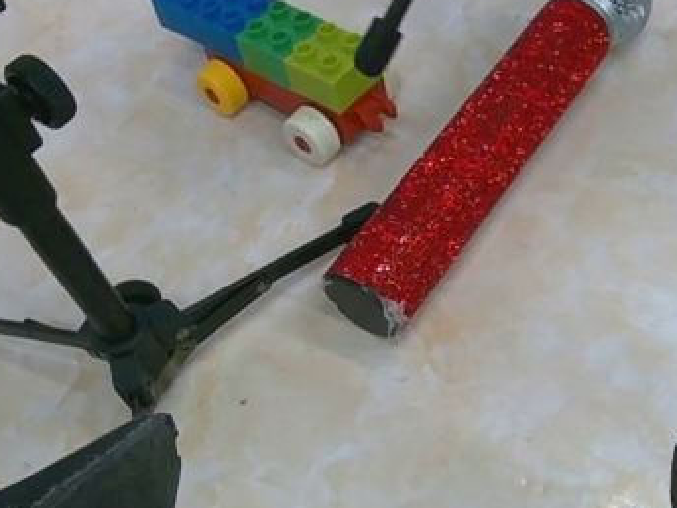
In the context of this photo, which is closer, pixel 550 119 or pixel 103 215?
pixel 550 119

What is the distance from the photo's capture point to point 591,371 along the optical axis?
330 millimetres

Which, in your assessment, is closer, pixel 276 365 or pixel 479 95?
pixel 276 365

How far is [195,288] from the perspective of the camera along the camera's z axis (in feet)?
1.291

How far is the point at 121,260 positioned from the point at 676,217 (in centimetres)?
25.6

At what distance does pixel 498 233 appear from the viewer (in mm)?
381

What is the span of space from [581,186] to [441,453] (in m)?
0.147

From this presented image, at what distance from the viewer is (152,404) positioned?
339 mm

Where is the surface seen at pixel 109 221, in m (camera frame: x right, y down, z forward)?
(-0.111, -0.015, 0.430)

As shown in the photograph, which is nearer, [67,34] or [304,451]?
[304,451]

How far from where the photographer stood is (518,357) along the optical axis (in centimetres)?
34.1

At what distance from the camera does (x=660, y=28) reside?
0.443 metres

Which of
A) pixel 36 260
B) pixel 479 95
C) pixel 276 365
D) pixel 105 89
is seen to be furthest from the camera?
pixel 105 89

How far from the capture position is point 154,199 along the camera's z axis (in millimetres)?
433

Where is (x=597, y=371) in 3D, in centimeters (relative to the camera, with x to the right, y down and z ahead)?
(10.4, 4.7, 33.0)

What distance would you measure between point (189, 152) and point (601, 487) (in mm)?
264

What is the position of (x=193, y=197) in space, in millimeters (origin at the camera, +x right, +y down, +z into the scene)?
(-70, -27, 429)

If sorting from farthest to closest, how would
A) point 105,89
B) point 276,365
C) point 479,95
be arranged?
point 105,89
point 479,95
point 276,365

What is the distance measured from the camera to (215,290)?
390 mm

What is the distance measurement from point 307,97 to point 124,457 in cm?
31.0

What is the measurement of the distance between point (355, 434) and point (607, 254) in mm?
134

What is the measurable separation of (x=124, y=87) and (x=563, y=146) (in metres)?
0.243

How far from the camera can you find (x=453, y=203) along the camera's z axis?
0.357 metres
